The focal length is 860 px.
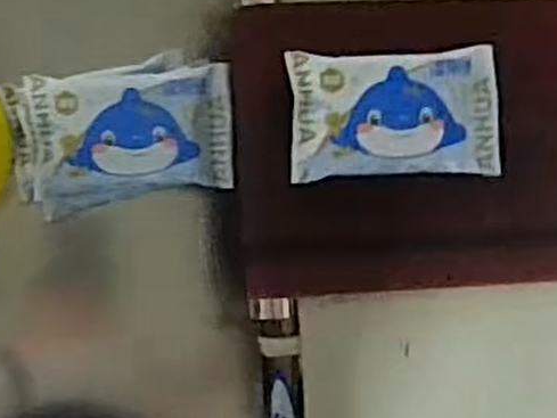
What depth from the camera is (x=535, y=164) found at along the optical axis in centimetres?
66.7

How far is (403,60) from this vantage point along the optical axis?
0.608m

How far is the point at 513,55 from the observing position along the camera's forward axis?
657mm

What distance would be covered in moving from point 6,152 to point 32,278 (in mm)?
487

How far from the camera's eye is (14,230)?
3.331 ft

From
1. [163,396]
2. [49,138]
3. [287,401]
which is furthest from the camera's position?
[163,396]

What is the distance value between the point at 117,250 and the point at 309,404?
0.516 metres

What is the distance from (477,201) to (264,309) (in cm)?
18.6

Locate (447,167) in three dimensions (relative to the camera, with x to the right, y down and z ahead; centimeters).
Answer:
(10.9, -2.7, 60.4)

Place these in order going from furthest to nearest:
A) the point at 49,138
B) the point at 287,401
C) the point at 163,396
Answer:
the point at 163,396 > the point at 287,401 > the point at 49,138

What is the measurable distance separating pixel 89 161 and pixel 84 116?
0.100ft

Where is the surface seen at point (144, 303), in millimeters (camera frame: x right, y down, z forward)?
(-170, 118, 1053)

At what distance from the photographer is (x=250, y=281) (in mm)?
609

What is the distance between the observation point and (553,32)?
655 mm

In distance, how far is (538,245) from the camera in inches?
26.58

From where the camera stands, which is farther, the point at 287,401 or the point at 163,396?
the point at 163,396

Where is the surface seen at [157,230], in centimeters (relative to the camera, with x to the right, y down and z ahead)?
(-15.1, 2.7, 104.5)

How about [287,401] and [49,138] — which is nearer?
[49,138]

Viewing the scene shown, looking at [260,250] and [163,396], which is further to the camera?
[163,396]

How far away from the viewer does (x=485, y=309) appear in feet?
2.056

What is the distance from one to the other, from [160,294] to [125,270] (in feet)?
0.170

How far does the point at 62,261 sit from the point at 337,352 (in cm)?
54.5

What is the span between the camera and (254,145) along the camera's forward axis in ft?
1.970
